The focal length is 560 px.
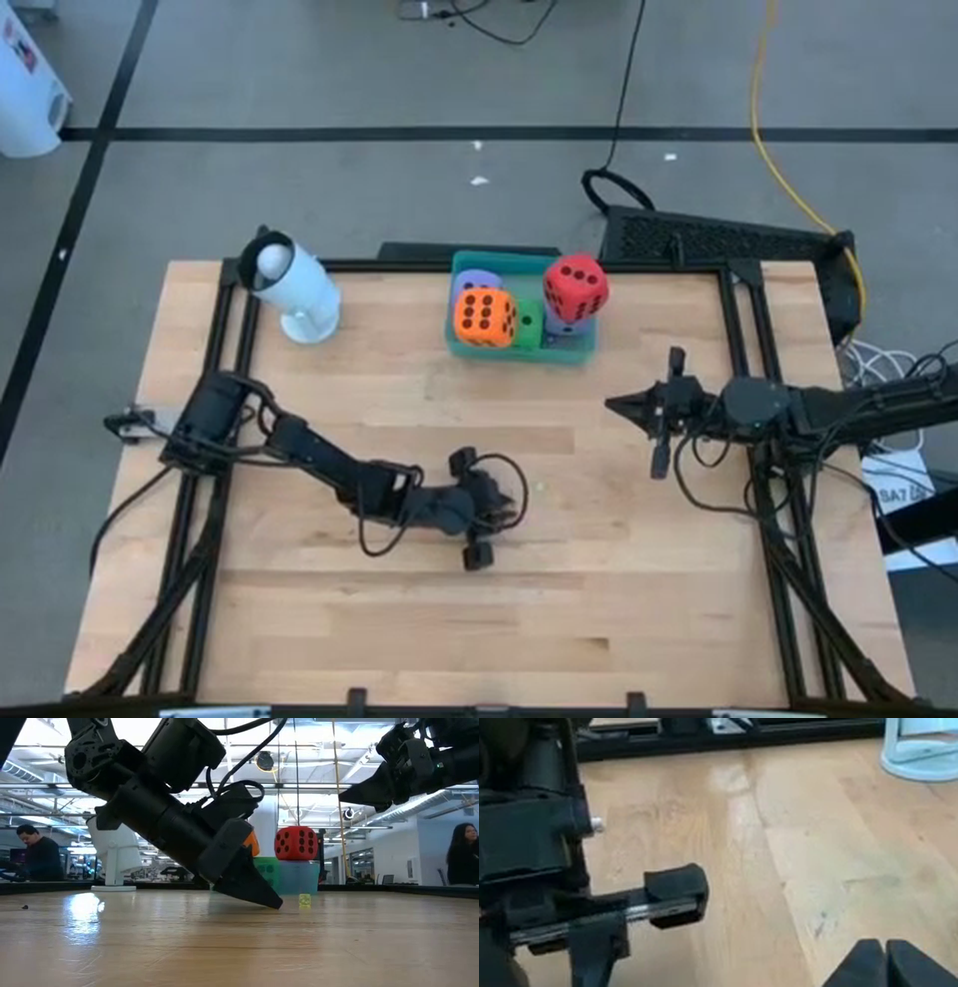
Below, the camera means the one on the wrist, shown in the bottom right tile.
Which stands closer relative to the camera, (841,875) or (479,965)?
(479,965)

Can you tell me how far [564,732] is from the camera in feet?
1.021

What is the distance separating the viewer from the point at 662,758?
0.671m

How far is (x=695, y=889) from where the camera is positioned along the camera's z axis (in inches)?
12.45

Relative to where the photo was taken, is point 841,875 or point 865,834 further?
point 865,834

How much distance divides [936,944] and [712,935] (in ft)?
0.496

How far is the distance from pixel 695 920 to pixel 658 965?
6.0 cm

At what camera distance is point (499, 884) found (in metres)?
0.284

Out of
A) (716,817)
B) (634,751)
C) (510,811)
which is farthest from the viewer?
(634,751)

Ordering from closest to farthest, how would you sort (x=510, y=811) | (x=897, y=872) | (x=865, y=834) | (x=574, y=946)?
(x=510, y=811), (x=574, y=946), (x=897, y=872), (x=865, y=834)

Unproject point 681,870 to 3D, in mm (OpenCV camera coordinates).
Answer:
(-20, 10, 329)

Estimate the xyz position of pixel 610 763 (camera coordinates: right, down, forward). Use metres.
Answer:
(-0.118, -0.100, 0.670)

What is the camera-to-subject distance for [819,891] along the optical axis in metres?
0.417

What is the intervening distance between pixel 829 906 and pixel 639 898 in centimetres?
14.8

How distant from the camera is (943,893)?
1.305 feet

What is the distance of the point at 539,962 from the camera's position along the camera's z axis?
38.2 cm

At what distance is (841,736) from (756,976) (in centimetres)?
42.1

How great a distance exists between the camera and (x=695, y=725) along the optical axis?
0.680 meters

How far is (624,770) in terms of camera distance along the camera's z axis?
25.49 inches

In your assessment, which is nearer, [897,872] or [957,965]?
[957,965]

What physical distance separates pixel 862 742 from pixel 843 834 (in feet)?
0.759

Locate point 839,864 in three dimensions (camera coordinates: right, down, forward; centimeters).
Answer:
(9.9, 0.9, 44.7)

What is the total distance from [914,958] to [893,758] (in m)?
0.528
